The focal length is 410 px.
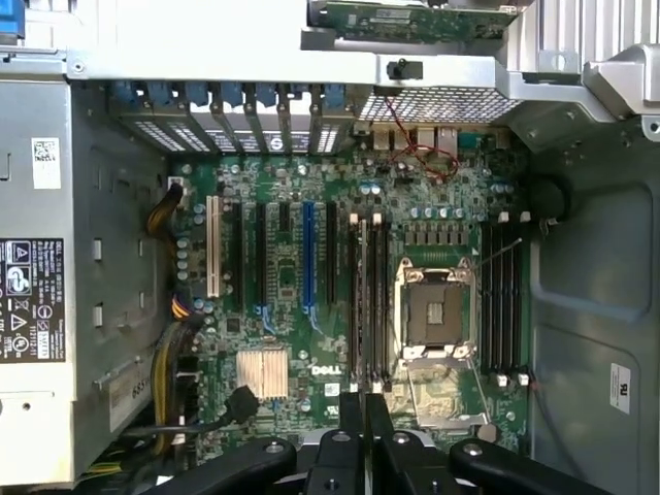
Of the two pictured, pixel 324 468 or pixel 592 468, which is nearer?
pixel 324 468

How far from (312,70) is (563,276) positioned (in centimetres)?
26.5

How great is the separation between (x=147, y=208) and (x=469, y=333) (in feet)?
0.978

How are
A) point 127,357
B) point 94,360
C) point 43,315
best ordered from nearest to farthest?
1. point 43,315
2. point 94,360
3. point 127,357

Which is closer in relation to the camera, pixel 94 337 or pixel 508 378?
pixel 94 337

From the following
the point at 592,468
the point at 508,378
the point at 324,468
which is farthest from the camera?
the point at 508,378

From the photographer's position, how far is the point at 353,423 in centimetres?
11.1

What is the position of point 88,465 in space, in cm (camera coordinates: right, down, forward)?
(-13.5, 12.0, 22.5)

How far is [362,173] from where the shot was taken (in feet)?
1.201

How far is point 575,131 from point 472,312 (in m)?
0.177

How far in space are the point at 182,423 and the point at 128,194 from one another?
0.174m

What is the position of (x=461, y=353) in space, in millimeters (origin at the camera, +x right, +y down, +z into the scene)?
(121, 93, 372)

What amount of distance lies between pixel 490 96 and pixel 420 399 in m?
0.263

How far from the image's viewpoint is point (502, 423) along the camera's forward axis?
380 mm

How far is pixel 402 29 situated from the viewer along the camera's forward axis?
13.25 inches

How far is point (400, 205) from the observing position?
1.211 ft

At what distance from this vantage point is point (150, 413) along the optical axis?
314 mm

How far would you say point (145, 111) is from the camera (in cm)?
24.4

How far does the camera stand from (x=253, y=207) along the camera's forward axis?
359 millimetres

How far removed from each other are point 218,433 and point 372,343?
0.159 meters

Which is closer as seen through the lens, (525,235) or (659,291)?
(659,291)

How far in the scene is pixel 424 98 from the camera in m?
0.277

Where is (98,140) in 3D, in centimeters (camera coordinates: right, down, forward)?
(-13.3, -6.5, 23.3)
